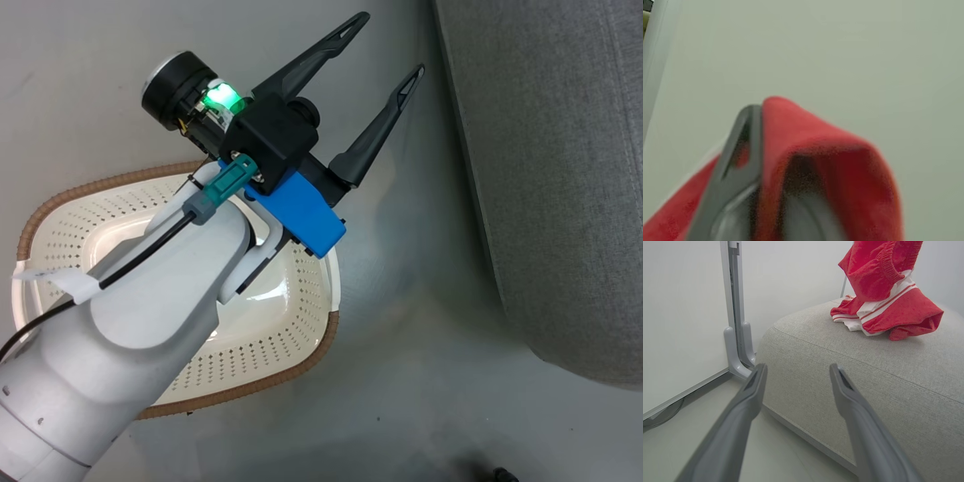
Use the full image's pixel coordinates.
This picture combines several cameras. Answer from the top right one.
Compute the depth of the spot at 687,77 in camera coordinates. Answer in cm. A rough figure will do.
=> The camera is 54 cm from the spot at 687,77.
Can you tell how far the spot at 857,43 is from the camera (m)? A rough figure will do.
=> Roughly 0.67 m.
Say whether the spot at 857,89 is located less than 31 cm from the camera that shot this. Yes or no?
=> No.
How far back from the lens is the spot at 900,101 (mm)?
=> 725 mm from the camera.
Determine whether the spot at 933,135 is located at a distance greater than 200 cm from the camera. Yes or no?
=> No.
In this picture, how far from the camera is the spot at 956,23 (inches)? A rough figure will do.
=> I'd say 31 in.
